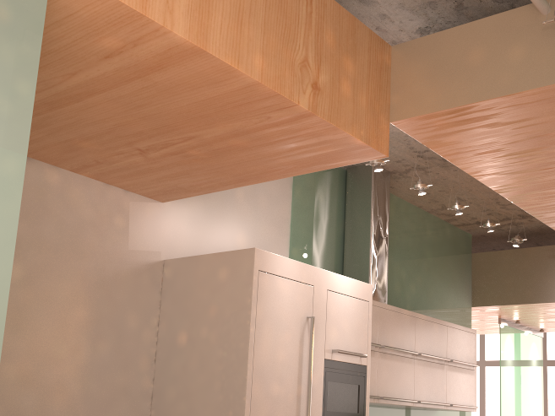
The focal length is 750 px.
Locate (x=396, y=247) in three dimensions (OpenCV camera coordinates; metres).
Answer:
(1.06, 0.35, 6.60)

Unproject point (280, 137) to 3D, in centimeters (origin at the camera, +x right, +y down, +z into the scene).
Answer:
(2, -32, 339)

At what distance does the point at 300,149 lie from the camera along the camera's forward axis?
11.6ft

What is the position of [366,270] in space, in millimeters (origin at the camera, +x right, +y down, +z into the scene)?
(681, 481, 5693)

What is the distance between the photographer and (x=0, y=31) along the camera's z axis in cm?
203

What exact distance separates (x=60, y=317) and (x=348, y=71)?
6.31 feet

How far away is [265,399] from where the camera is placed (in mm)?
3919

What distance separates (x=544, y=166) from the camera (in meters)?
4.05

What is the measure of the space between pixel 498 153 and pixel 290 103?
141 centimetres

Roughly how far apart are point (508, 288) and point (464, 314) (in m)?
0.51

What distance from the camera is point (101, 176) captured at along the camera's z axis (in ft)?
13.5

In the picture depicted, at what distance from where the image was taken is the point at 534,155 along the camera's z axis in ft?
12.8

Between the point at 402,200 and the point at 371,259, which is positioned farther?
the point at 402,200

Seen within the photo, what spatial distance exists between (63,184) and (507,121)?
228 cm

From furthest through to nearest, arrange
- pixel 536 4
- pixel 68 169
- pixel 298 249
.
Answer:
pixel 298 249
pixel 68 169
pixel 536 4

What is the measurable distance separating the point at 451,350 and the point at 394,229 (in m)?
1.17

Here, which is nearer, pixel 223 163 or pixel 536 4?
pixel 536 4

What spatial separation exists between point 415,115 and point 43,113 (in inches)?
65.8

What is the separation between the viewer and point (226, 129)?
131 inches

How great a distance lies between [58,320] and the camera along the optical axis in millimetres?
3851

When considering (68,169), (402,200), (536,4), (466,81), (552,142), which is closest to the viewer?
(536,4)

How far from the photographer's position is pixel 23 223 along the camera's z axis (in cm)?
378
